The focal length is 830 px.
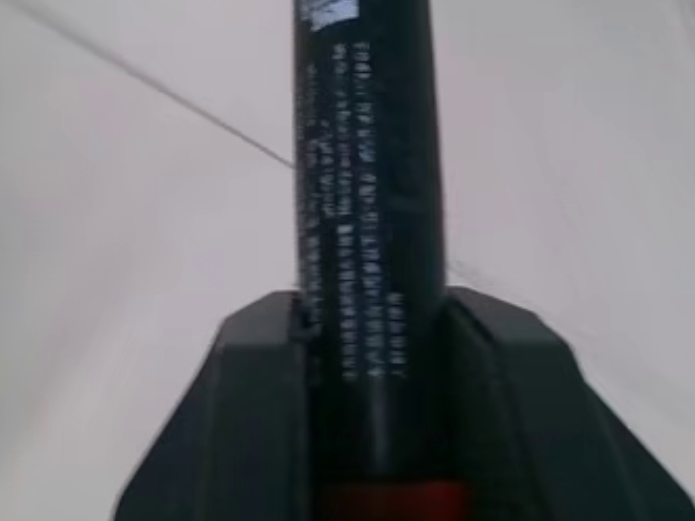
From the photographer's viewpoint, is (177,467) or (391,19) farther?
(391,19)

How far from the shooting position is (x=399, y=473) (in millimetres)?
80

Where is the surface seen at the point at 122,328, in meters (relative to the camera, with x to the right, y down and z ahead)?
(-0.047, 0.014, 0.172)

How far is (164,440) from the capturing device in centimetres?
7.0

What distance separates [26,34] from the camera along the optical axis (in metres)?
0.212

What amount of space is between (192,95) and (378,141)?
0.495 feet

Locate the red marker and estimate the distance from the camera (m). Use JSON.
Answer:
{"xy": [360, 179], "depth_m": 0.090}

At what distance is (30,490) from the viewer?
5.58 inches

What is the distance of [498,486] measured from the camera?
7.0cm

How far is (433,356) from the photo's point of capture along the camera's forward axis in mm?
85

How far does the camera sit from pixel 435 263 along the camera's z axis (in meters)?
0.090

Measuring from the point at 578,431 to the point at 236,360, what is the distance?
30 mm

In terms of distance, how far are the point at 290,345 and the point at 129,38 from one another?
0.178 m

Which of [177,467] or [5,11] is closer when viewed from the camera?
[177,467]

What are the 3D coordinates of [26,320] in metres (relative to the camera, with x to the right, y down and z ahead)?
(-0.064, 0.012, 0.161)

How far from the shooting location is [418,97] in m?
0.095

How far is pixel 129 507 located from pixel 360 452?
25 mm

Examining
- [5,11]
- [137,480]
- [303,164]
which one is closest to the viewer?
[137,480]
